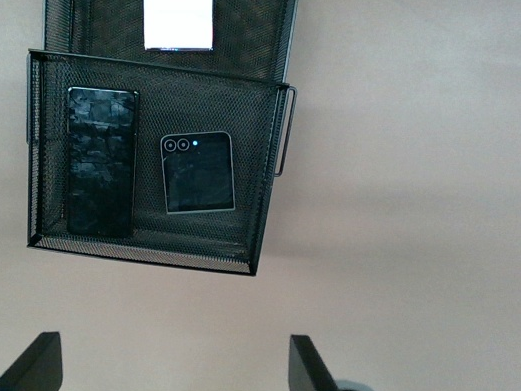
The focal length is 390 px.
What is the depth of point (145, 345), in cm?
60.6
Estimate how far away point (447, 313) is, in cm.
58.1
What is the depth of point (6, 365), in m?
0.620
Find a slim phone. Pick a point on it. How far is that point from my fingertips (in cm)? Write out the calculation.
Where the fingertips would meet: pixel (179, 344), depth ≈ 16.4 cm
Slim phone: pixel (103, 114), depth ≈ 38.5 cm
Forward = object depth - fingertip depth = 38.5 - 16.4 = 22.1 cm
Right of the fingertips ≈ -9.0 cm
Down from the fingertips ≈ -14.9 cm
Total distance = √(forward² + right² + down²) = √(22.1² + (-9.0)² + (-14.9)²) = 28.1 cm
